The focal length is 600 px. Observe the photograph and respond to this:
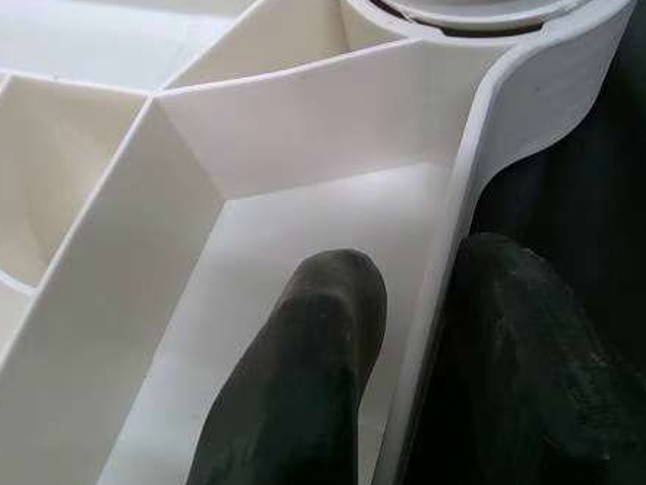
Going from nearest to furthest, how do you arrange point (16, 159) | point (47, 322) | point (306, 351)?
point (306, 351)
point (47, 322)
point (16, 159)

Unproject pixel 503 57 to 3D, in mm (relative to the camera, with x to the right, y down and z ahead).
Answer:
(29, -30, 93)

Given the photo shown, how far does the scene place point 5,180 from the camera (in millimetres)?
130

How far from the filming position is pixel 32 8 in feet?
0.661

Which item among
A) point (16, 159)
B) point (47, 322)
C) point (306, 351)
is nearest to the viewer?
point (306, 351)

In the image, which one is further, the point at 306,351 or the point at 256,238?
the point at 256,238

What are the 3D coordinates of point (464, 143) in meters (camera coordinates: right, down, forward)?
(0.020, -0.014, 0.085)

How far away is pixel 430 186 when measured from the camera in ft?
0.425

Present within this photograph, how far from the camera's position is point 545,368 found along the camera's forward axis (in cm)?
6.2

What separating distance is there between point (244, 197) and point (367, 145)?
0.037 m

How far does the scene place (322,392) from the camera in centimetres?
6.3

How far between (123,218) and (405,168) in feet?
0.200

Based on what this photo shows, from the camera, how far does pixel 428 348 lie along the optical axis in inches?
3.16

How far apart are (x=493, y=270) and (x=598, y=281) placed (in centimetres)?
4.1

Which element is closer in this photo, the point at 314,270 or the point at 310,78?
the point at 314,270

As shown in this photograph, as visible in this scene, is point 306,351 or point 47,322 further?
point 47,322

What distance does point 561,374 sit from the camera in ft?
0.198

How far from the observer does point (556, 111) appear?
11.0cm

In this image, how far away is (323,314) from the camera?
7.1 centimetres

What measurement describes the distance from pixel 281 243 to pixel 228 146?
0.025 metres

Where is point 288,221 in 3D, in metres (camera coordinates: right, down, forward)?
(-0.008, -0.005, 0.140)

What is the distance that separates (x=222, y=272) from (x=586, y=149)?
8.4 centimetres
